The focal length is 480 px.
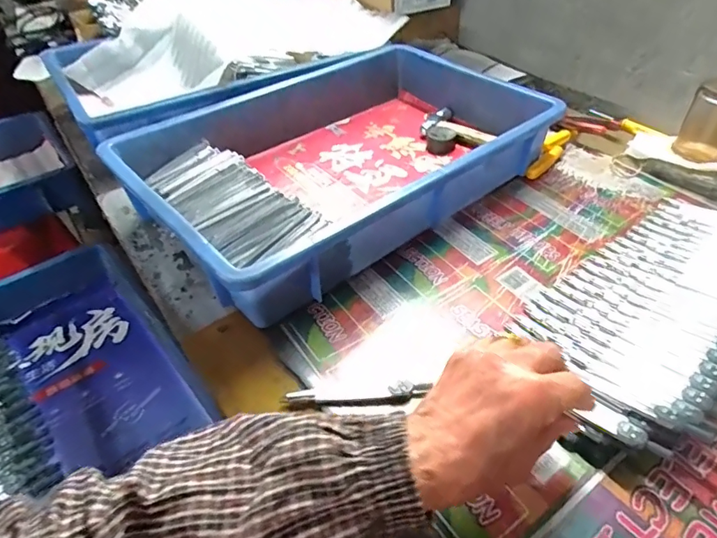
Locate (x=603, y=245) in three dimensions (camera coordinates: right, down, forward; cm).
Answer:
(25.0, -2.4, 47.0)

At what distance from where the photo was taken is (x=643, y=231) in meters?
0.474

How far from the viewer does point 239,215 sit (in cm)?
46.3

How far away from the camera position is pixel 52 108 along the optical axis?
0.746 metres

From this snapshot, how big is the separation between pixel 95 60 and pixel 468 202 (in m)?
0.615

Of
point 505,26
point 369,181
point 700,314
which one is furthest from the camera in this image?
point 505,26

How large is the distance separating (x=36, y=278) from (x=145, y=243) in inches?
9.16

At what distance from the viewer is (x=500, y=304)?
1.396 ft

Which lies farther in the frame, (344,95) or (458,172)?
(344,95)

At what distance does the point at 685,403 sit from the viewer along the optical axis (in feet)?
0.997

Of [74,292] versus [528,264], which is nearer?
[528,264]

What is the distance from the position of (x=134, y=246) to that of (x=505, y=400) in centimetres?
41.7

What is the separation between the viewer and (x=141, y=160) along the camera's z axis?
1.741 ft

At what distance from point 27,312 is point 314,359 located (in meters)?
0.465

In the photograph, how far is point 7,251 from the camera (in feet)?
2.655

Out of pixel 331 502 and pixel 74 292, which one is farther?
pixel 74 292

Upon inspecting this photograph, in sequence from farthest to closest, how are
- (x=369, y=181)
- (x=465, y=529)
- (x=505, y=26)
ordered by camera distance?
(x=505, y=26) → (x=369, y=181) → (x=465, y=529)

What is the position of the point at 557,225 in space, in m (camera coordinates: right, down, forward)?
(0.214, -0.046, 0.500)

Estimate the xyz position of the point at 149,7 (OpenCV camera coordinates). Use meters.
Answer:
(-0.305, -0.384, 0.735)

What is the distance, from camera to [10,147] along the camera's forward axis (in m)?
0.967

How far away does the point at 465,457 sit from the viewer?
23.6 cm

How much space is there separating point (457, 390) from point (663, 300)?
0.238 metres

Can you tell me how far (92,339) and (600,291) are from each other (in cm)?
60.7
